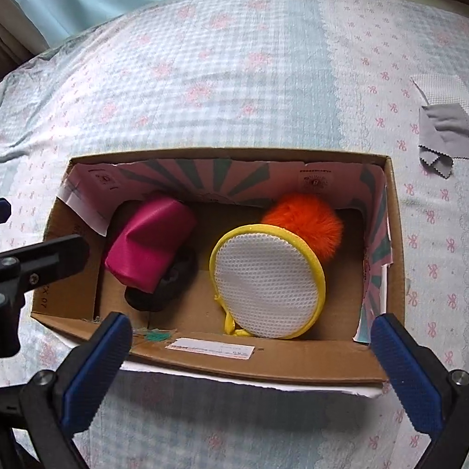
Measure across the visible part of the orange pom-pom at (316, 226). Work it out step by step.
Real size: about 6.5 cm
Opposite edges: (277, 201), (340, 242)
Size in the image = sqrt((340 - 277)^2 + (242 - 201)^2) = 75 px
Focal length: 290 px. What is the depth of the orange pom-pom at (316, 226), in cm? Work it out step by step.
Distance = focal length * real size / size in the image = 290 * 6.5 / 75 = 25.1 cm
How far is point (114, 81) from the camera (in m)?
0.444
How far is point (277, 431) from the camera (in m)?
0.232
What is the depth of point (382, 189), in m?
0.209
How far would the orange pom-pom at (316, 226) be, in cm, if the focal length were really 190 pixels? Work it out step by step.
Distance = focal length * real size / size in the image = 190 * 6.5 / 75 = 16.5 cm
